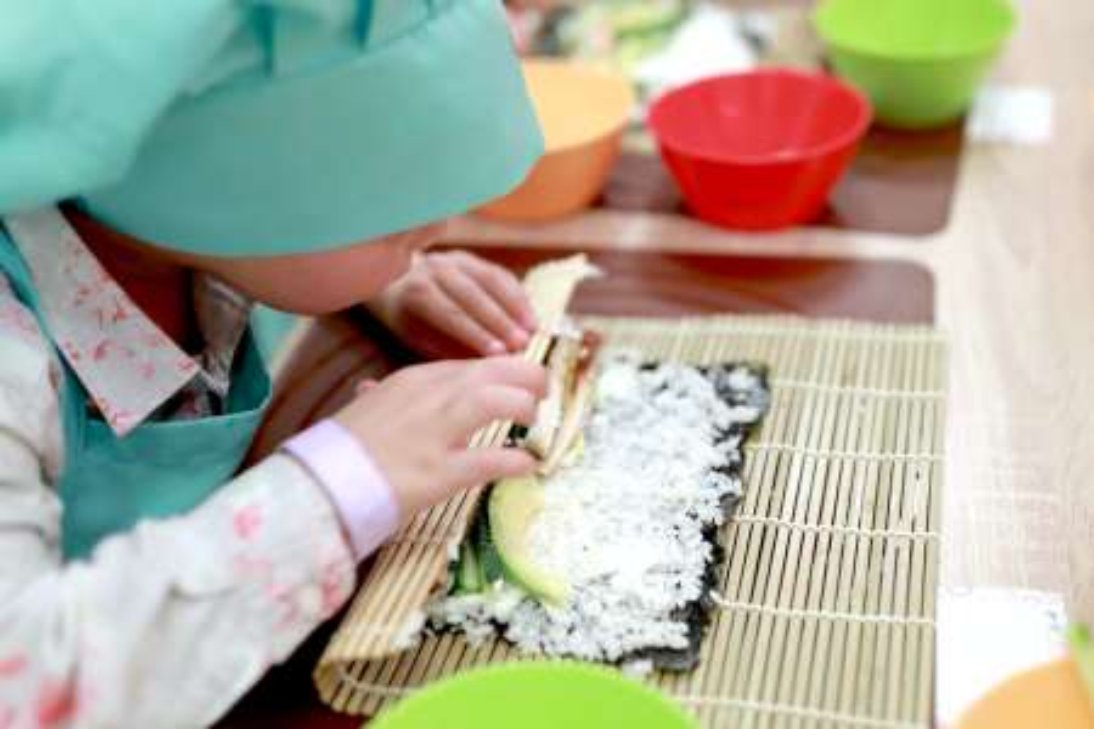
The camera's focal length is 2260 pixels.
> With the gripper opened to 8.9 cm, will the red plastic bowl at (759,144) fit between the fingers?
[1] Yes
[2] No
[2]
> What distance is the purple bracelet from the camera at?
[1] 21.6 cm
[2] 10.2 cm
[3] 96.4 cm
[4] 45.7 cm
[3]
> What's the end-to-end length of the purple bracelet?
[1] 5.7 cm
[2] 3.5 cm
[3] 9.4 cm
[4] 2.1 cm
[1]
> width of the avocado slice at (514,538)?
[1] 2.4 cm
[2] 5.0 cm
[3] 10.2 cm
[1]
